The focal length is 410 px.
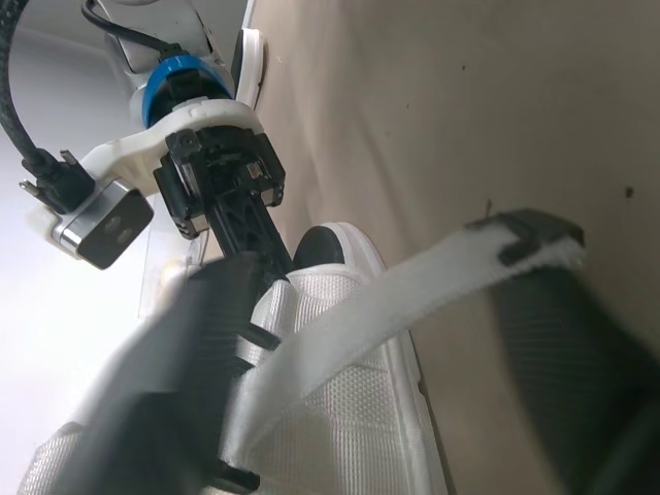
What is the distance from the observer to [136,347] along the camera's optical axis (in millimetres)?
68

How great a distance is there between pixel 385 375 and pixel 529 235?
0.06 metres

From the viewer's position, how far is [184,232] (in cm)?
20.3

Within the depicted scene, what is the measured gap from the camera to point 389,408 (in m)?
0.12

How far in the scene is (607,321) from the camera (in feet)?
0.23

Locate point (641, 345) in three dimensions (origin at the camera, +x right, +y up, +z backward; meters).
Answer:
(0.053, -0.017, -0.068)

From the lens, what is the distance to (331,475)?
0.10 metres

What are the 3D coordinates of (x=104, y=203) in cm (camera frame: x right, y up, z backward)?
(-9.7, 1.8, -17.5)

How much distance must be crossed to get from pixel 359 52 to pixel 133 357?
0.19 metres

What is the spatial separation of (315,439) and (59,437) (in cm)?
5.6

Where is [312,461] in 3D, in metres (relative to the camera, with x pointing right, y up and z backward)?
(-0.004, -0.052, -0.098)

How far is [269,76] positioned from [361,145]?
0.30 metres

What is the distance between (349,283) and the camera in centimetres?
14.7

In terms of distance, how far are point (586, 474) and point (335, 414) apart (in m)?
0.06

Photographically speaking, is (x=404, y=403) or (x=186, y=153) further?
(x=186, y=153)

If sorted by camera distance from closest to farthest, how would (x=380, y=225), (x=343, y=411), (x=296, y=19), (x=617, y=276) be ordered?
(x=617, y=276) → (x=343, y=411) → (x=380, y=225) → (x=296, y=19)

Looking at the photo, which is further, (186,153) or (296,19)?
(296,19)

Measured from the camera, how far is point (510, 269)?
8.1cm

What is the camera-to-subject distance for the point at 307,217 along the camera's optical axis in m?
0.24

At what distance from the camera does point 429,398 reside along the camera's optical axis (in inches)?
4.93

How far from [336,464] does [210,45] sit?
0.711 ft

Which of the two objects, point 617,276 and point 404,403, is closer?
point 617,276

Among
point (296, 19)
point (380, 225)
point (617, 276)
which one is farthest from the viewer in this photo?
point (296, 19)
